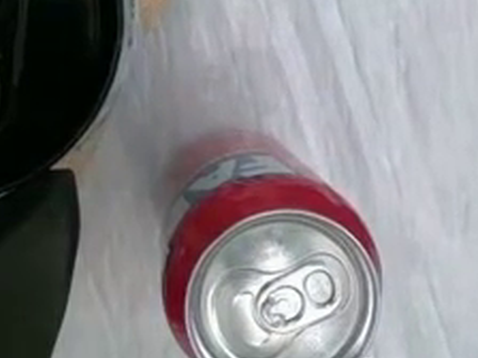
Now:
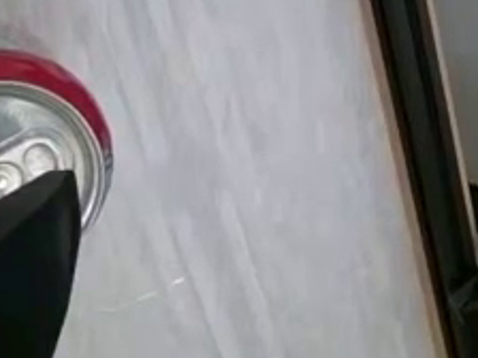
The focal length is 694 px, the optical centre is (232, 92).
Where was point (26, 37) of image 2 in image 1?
[270, 142]
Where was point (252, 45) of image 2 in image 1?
out of view
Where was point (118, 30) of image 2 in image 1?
[357, 135]
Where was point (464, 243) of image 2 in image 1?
out of view
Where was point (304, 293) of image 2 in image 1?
out of view
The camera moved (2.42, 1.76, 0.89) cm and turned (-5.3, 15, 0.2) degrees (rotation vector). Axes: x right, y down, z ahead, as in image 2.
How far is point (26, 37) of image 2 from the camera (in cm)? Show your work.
In image 1: (270, 142)
Lens distortion: small
Without the rotation = (270, 142) rotated by (5.3, -15, -0.2) degrees = (86, 78)
Shift in x = 86 - 26 = 60 px
Pixels from centre = 86 - 232 = -146 px
Depth = (focal length · move right - pixels from centre · move ahead) / shift = (694 · 2.42 - (-146) · 0.89) / 60 = (1679.48 - (-129.94)) / 60 = 1809.42 / 60 = 30.2 cm
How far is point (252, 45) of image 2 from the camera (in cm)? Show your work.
In image 1: out of view, so can't triangulate
Estimated depth ≈ 33.4 cm
